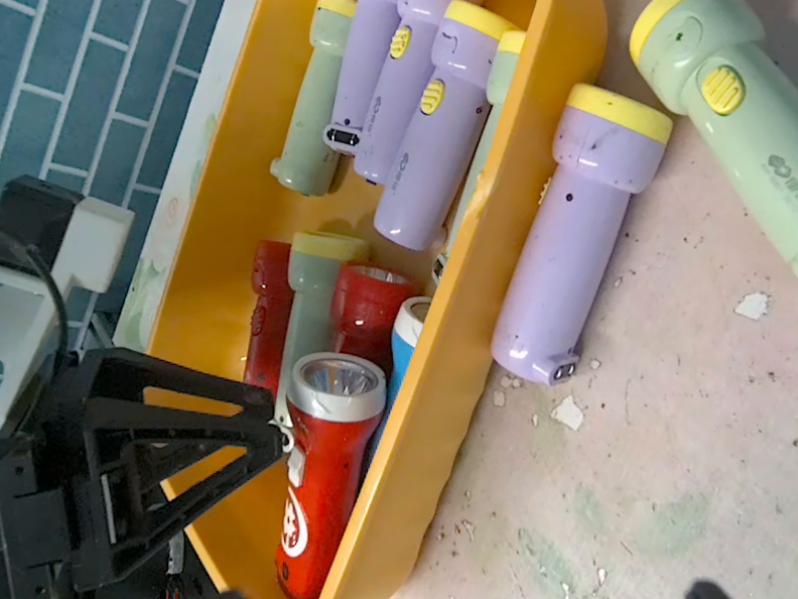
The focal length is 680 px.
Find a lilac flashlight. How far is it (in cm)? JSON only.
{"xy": [610, 142], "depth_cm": 27.7}
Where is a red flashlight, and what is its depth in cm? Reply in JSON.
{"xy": [368, 297], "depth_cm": 35.5}
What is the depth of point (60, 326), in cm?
25.3
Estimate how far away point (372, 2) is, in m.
0.401
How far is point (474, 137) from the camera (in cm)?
35.6
